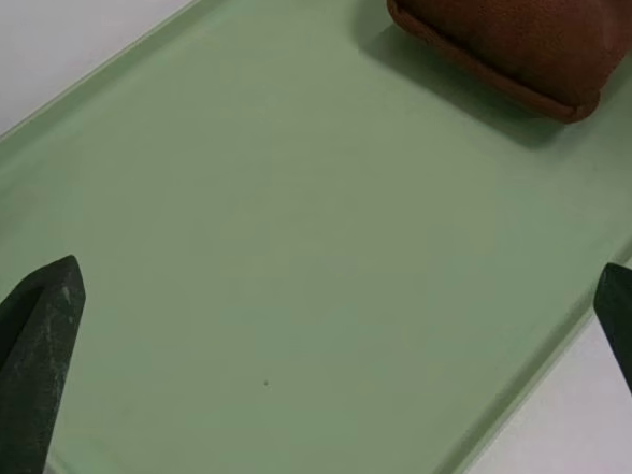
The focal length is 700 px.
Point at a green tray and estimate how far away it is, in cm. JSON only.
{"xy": [344, 232], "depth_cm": 34.0}
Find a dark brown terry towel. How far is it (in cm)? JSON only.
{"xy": [530, 12], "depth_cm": 32.7}
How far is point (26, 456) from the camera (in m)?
0.095
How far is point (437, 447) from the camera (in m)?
0.298
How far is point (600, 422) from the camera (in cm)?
30.5
